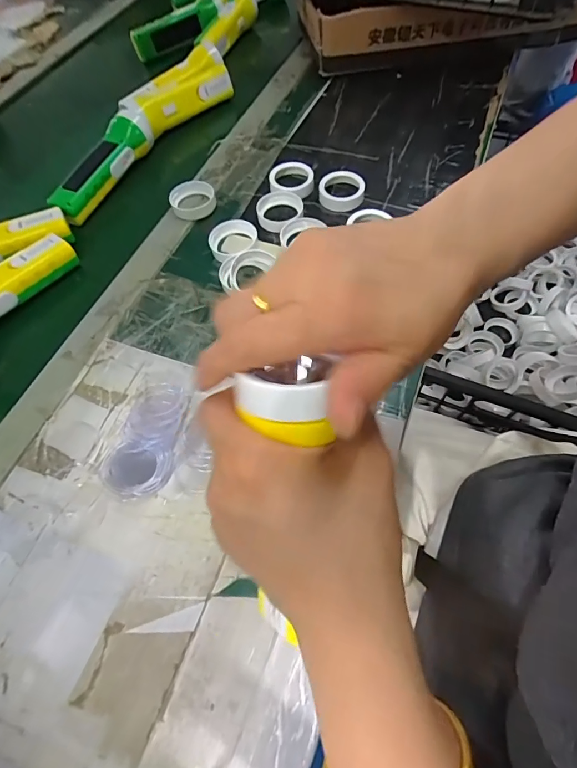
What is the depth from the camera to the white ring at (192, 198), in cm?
48.9
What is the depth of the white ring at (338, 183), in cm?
47.7
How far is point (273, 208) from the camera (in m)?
0.461
